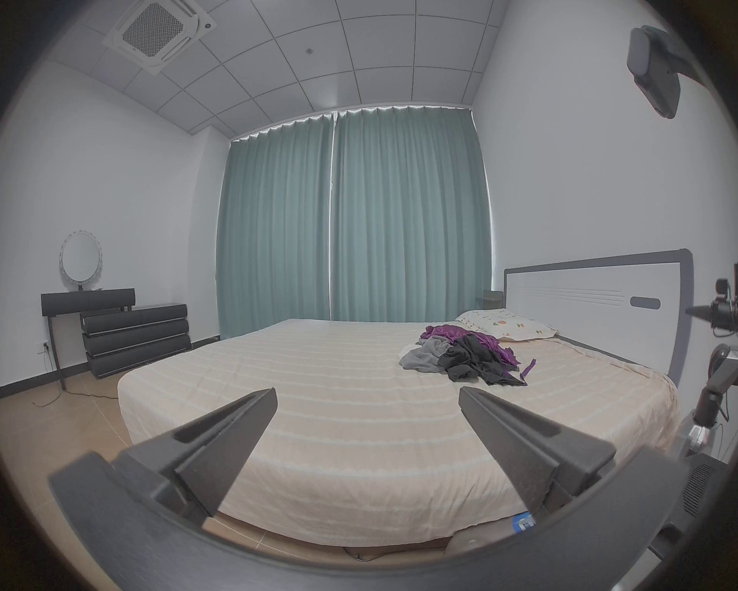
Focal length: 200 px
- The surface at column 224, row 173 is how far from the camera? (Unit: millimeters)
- about 2178 mm
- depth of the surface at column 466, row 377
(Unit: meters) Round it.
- about 0.61 m
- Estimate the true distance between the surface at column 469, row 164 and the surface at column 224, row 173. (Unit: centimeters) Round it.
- about 320 cm
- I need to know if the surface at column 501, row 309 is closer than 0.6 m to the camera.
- no
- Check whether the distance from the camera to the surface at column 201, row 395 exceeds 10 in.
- yes
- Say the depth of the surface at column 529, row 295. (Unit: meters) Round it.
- about 1.18 m
